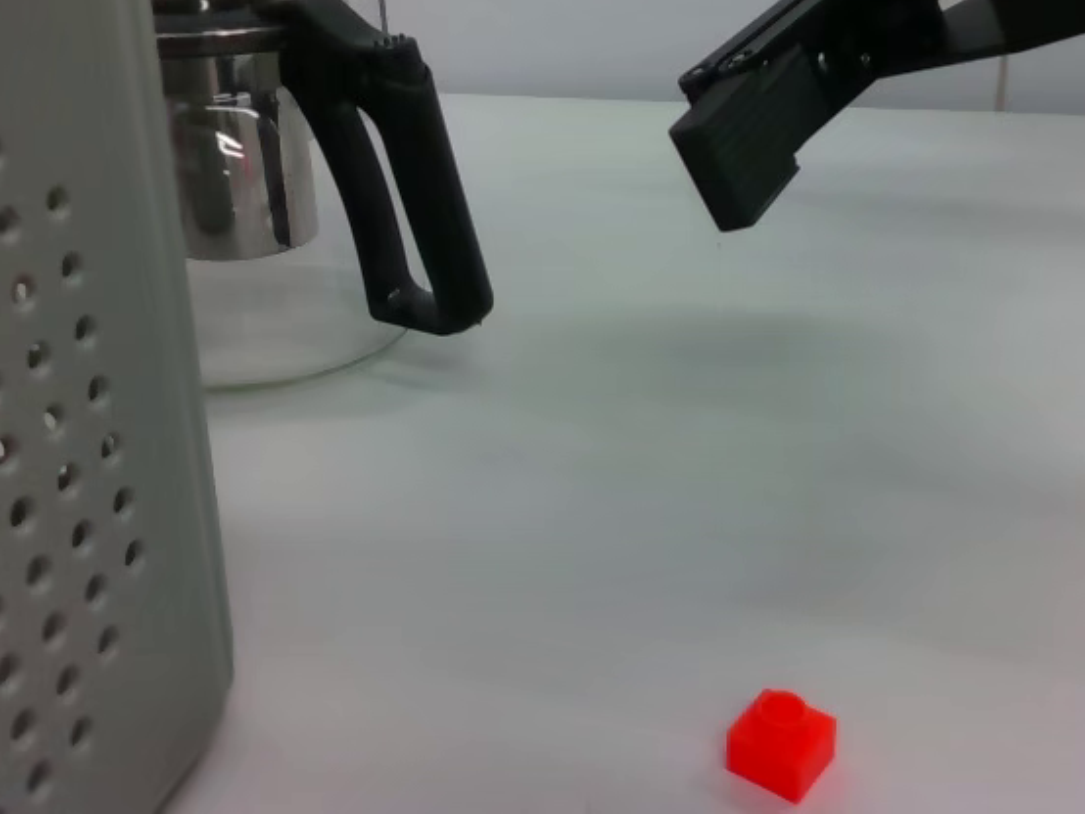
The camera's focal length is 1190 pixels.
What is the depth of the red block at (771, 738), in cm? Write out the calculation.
True size ≈ 1.9 cm
Endpoints: (737, 717), (824, 770)
Apparent size = √((824 - 737)² + (770 - 717)²) = 102 px
Distance from the camera = focal length × true size / apparent size = 1190 × 1.9 / 102 = 22.2 cm
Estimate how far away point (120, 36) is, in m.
0.183
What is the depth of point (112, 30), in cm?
18.1
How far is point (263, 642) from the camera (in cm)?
27.4
